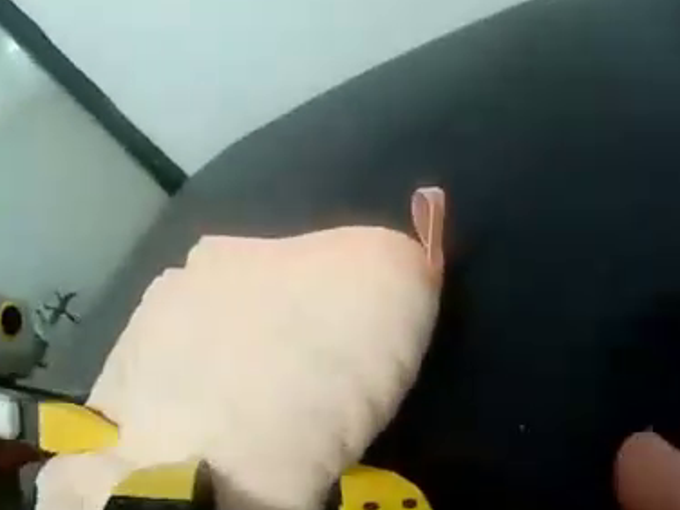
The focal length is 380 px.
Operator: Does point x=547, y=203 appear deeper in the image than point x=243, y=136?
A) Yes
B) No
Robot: B
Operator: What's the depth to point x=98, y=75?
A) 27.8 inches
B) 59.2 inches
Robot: A
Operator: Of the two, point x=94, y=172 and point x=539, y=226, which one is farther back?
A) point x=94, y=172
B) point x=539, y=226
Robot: A
